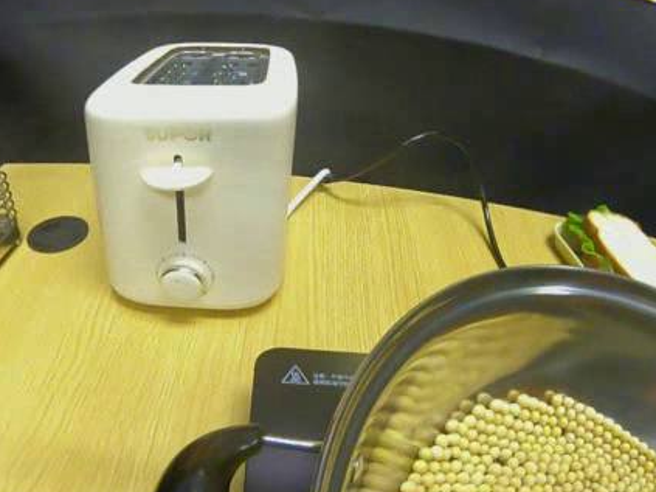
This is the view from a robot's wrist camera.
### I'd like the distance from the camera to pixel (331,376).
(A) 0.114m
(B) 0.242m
(B) 0.242m

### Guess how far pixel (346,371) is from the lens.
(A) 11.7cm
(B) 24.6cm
(B) 24.6cm

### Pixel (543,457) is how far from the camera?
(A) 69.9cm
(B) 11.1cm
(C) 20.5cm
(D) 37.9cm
(C) 20.5cm

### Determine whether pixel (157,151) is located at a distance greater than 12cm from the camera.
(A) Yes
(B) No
(A) Yes

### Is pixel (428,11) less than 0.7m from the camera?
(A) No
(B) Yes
(B) Yes

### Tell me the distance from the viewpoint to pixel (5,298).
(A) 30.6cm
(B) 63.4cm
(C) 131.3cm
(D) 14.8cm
(A) 30.6cm

